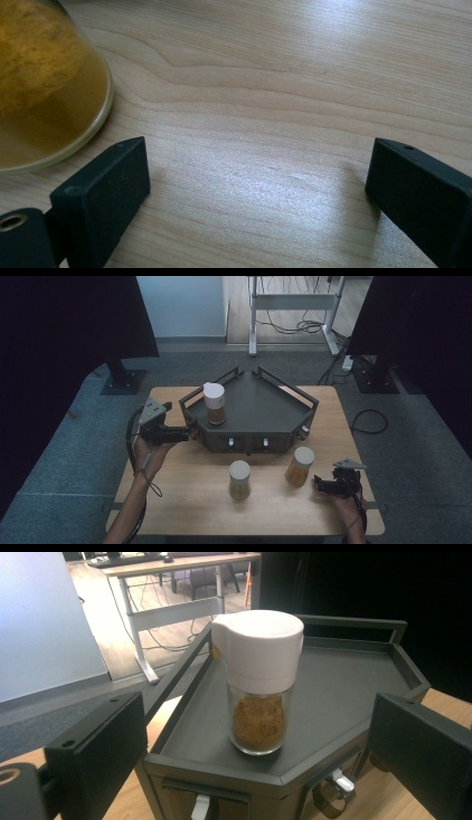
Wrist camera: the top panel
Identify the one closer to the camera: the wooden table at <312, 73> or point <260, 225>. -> point <260, 225>
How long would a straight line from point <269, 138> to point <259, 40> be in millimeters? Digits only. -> 65
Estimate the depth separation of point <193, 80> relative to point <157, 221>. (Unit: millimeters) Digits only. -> 43
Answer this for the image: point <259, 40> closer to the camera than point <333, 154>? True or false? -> false
